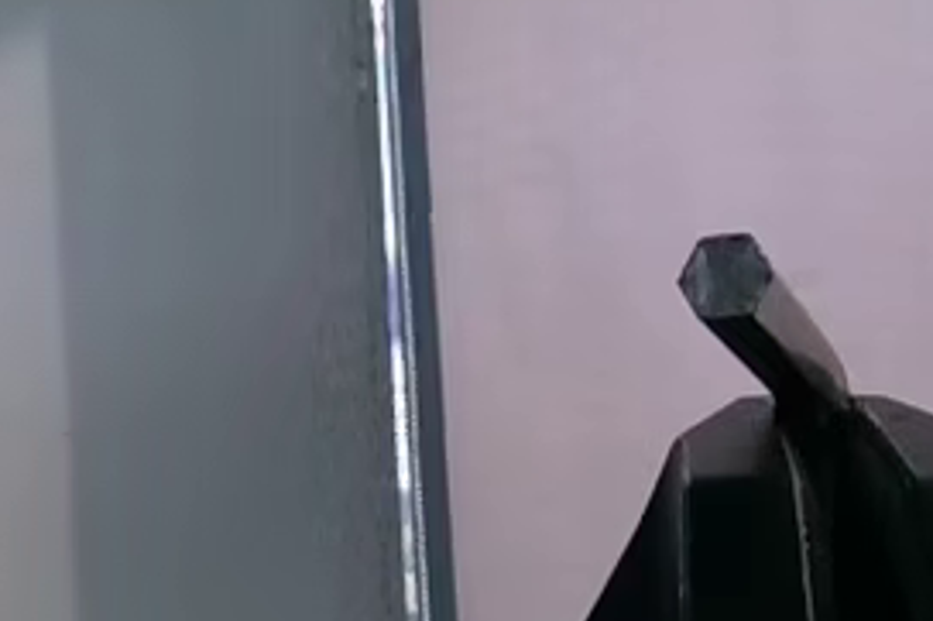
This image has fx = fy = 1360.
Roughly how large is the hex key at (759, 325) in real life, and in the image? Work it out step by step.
True span ≈ 1.4 cm
Opposite edges: (698, 240), (821, 410)
Span in the image = √((821 - 698)² + (410 - 240)²) = 210 px
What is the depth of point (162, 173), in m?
0.855
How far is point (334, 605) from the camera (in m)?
0.820
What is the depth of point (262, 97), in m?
0.827
